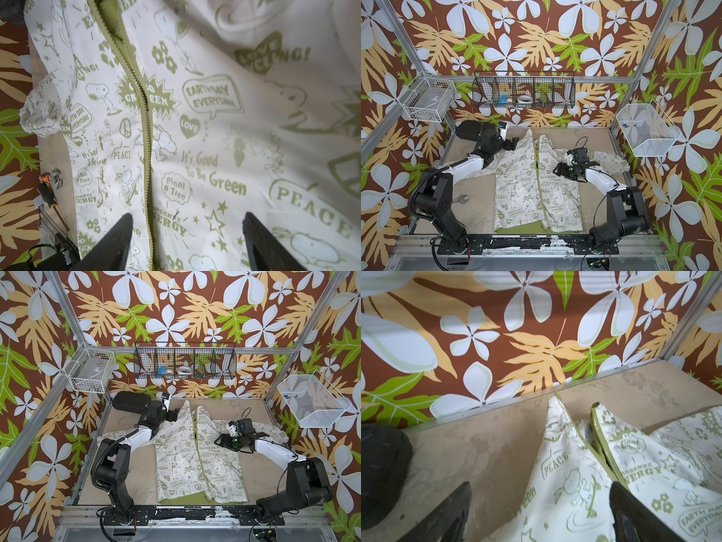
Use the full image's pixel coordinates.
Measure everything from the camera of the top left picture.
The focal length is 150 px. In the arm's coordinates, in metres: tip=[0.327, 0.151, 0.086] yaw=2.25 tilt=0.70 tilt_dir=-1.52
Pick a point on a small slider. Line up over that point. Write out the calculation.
Small slider: at (145, 93)
Where the gripper would land: (227, 184)
Error right in the picture ≈ -0.113 m
Error up in the picture ≈ 0.092 m
Picture right, in the arm's axes = (cos(yaw), sin(yaw)) = (cos(2.25), sin(2.25)) = (-0.628, 0.778)
Picture up, in the arm's axes = (-sin(yaw), cos(yaw)) = (-0.778, -0.628)
Move = error right · picture right + error up · picture up = -0.113 · (-0.628, 0.778) + 0.092 · (-0.778, -0.628) = (-0.001, -0.146) m
Goal = tip + move = (0.327, 0.151) + (-0.001, -0.146) = (0.326, 0.005) m
Distance to move = √((-0.001)² + (-0.146)²) = 0.146 m
Already lined up (within 0.02 m)? 0.146 ≥ 0.02, so no
